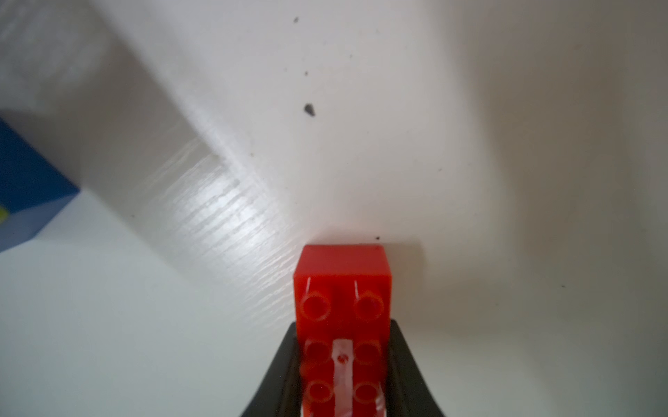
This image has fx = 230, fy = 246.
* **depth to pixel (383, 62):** 7 cm
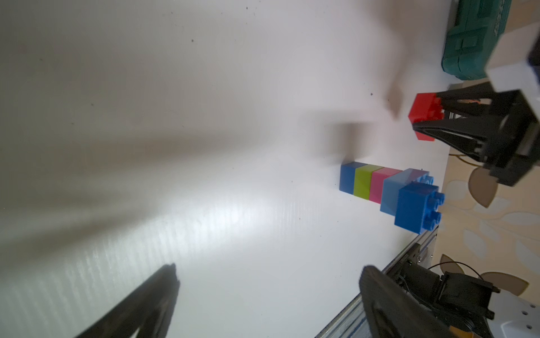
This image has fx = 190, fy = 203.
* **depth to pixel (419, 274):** 41 cm
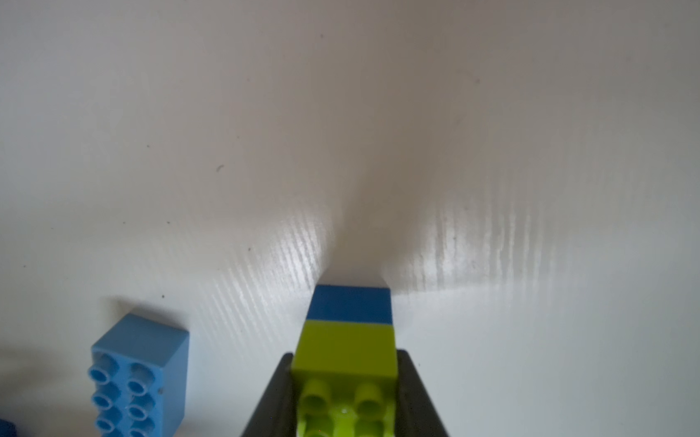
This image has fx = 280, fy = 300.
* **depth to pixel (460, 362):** 13 cm
